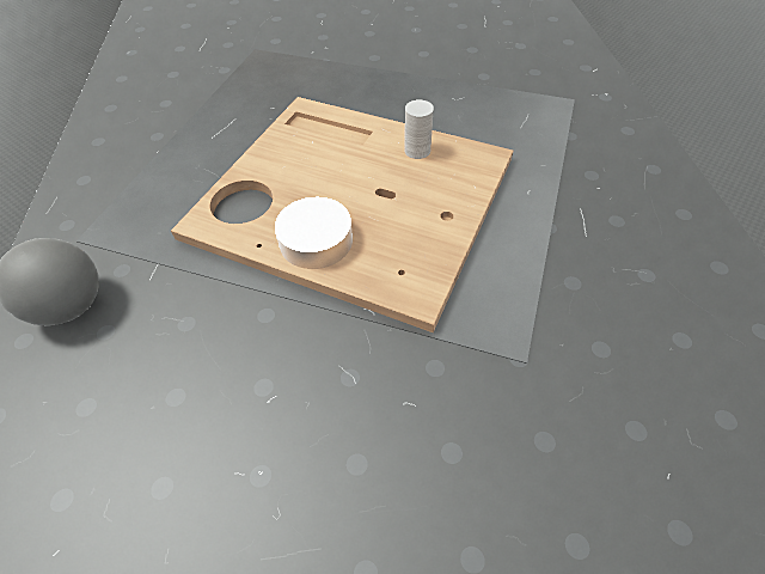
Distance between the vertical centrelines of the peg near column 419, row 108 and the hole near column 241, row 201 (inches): 6.0
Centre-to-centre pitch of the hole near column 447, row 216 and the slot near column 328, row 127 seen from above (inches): 5.9
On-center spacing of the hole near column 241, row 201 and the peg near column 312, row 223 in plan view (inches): 3.0
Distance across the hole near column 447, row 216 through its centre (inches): 0.4
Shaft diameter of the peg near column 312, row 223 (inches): 2.1
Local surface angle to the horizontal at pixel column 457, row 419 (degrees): 0
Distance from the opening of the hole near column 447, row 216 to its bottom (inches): 0.2
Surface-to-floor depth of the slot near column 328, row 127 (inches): 0.2
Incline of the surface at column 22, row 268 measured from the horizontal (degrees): 21
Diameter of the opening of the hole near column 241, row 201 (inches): 1.9
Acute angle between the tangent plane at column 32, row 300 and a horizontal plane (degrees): 64
